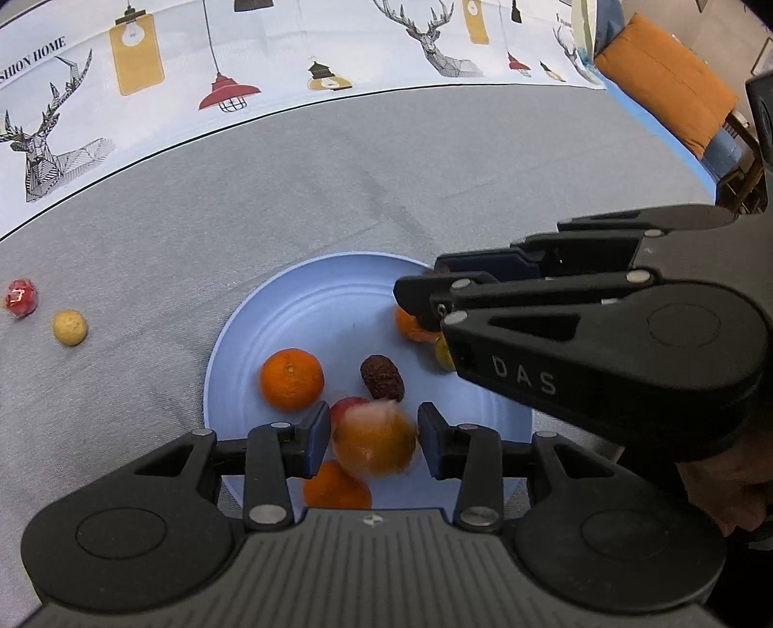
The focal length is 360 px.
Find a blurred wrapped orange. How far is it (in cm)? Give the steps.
Position in the image: (375, 440)
Edges: (334, 447), (416, 430)
Size in pixels = √((416 - 334)² + (447 - 430)²) = 84 px
Physical size ≈ 3.3 cm
Depth = focal length × physical size / size in pixels = 360 × 3.3 / 84 = 14.1 cm
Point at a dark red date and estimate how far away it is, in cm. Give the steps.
Position in the image: (382, 377)
Edges: (366, 389), (398, 371)
Size in pixels = √((398 - 366)² + (389 - 371)²) = 37 px
Physical size ≈ 2.1 cm
Depth = focal length × physical size / size in pixels = 360 × 2.1 / 37 = 20.4 cm
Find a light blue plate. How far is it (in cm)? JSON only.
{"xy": [309, 309], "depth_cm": 23.7}
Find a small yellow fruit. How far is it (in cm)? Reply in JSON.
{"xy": [70, 327], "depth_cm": 18.3}
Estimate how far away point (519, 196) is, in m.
0.357
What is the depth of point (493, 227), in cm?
32.1
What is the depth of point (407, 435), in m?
0.134
